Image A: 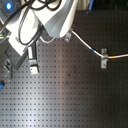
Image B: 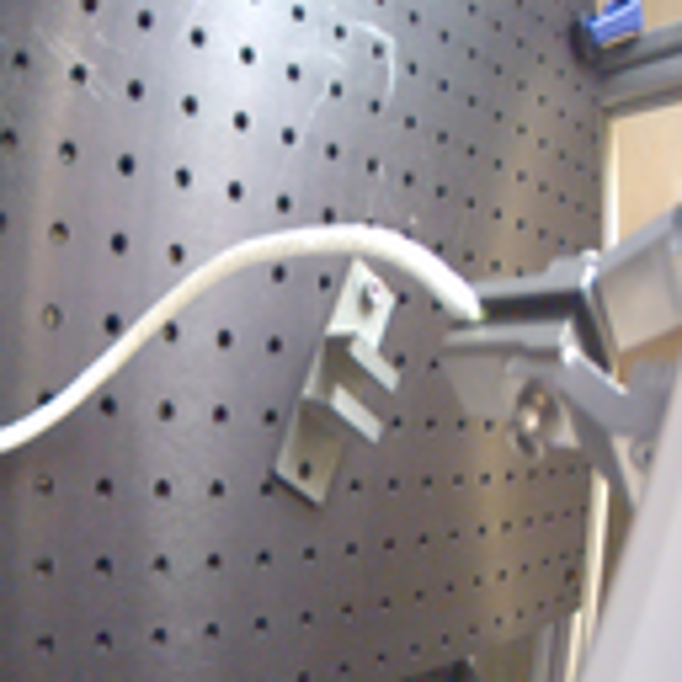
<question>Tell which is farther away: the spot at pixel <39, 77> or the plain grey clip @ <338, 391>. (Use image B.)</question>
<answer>The plain grey clip @ <338, 391>.</answer>
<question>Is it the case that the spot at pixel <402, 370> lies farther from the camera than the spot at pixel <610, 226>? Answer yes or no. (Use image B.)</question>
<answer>No.</answer>
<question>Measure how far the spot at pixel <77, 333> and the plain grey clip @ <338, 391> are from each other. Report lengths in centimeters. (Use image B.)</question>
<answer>About 10.9 cm.</answer>
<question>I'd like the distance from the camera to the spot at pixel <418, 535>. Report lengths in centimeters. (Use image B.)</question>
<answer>About 30.3 cm.</answer>
